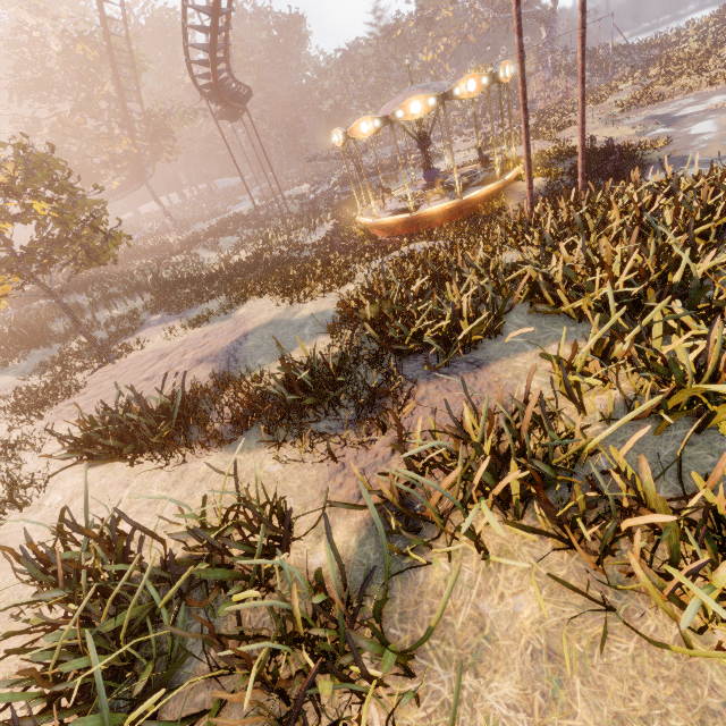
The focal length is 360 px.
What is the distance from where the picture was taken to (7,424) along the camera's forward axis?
9852 millimetres

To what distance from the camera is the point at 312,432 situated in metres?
5.84

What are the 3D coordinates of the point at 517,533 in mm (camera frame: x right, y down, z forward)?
(1529, 1686, 3584)

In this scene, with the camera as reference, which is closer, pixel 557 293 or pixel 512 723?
pixel 512 723

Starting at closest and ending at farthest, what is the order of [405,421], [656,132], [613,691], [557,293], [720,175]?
[613,691] < [405,421] < [557,293] < [720,175] < [656,132]

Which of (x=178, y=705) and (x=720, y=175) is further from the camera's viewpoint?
(x=720, y=175)

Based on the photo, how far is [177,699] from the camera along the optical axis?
3342mm

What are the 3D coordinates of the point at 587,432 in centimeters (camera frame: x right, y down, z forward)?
(262, 82, 425)

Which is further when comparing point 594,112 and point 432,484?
point 594,112

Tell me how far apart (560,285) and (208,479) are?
6544 millimetres

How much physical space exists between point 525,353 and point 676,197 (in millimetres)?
3787

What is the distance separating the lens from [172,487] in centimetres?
586

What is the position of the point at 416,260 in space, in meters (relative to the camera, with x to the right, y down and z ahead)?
(1.53, -2.92, 10.33)

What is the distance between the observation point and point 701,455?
362 centimetres

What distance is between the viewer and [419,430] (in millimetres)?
4215

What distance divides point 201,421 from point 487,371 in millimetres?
5097

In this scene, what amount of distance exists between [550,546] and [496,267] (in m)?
5.50

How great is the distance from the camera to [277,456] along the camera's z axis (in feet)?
16.8

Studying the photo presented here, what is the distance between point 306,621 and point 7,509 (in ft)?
22.6

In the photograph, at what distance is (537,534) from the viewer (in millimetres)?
3518

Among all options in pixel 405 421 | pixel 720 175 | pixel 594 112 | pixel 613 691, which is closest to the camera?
pixel 613 691

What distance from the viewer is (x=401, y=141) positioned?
195ft

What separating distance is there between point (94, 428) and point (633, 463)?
8.96 m
